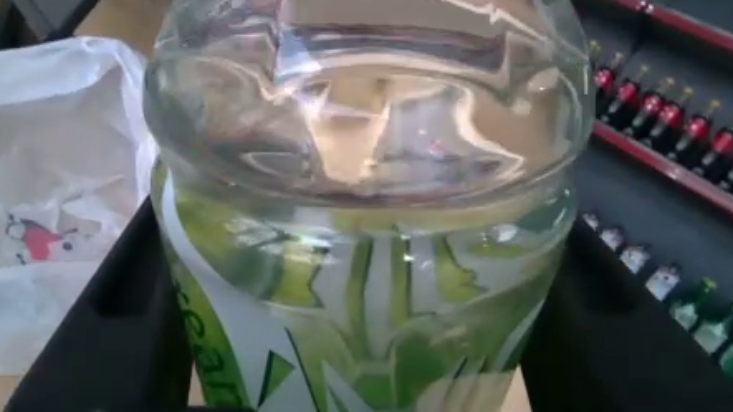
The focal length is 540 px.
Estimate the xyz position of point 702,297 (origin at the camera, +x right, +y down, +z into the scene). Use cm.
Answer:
(101.8, 27.4, 178.6)

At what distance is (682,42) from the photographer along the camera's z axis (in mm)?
1761

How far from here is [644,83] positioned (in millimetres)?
1907

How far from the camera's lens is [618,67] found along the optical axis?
6.428 feet

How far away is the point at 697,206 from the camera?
193.0cm

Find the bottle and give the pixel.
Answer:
(364, 174)

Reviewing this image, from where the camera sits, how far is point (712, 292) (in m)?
1.797

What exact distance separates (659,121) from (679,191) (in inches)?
11.56

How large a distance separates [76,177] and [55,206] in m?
0.034

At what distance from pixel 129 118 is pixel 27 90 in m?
0.085

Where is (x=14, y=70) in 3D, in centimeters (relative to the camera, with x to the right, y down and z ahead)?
(-28.0, -10.7, 39.5)

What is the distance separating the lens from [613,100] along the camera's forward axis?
1894 mm

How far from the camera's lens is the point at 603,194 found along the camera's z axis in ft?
6.912

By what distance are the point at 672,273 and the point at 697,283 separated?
0.160 metres

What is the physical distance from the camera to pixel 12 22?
60.9cm
